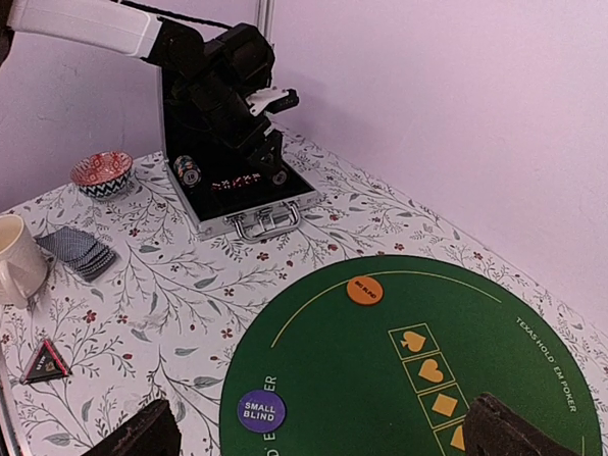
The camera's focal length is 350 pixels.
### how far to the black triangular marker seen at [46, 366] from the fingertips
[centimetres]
Approx. 37.2 cm

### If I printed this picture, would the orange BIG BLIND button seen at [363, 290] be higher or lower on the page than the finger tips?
Higher

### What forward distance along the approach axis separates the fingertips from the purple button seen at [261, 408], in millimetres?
Approx. 152 mm

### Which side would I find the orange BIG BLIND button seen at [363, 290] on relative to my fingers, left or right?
Right

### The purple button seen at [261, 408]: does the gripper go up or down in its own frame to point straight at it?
Down

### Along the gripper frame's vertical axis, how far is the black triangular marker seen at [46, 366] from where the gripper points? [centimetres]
16.1 cm down

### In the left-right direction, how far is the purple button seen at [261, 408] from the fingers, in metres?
0.055 m left

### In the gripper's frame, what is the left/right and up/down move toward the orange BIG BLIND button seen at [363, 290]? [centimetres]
6.1 cm right; 16.2 cm down

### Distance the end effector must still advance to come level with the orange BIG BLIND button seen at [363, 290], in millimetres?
Approx. 322 mm

